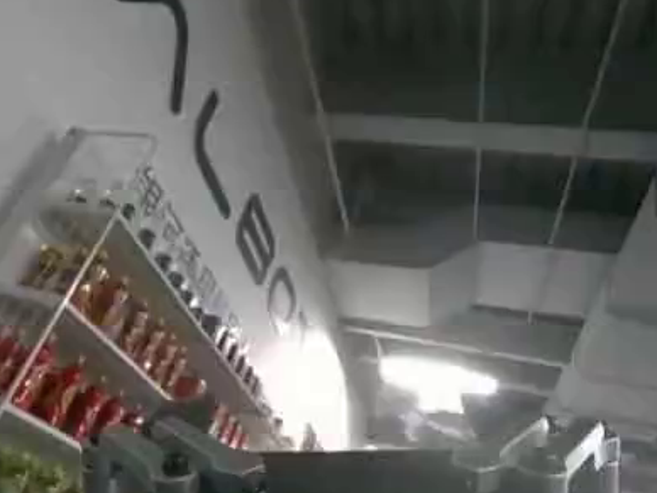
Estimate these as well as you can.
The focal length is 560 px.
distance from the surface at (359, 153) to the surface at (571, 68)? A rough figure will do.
194cm
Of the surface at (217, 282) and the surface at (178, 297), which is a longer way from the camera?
The surface at (217, 282)
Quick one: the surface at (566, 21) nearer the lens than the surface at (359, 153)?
Yes
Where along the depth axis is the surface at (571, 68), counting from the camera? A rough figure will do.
418cm
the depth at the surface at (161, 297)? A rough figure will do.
215cm
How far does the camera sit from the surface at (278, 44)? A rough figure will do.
373cm
